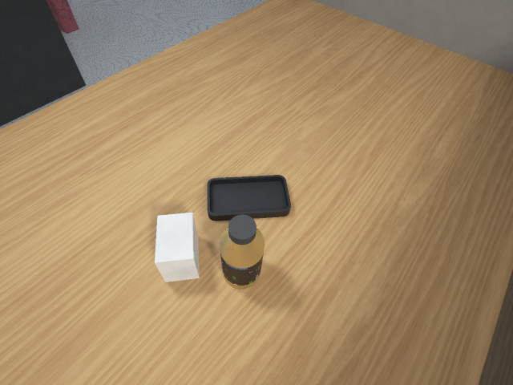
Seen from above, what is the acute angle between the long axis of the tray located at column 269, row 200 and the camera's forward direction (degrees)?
81 degrees
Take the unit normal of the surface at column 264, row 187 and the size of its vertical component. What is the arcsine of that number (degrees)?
90 degrees
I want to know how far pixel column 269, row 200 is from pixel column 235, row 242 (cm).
17.5 cm
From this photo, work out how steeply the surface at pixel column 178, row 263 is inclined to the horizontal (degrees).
88 degrees
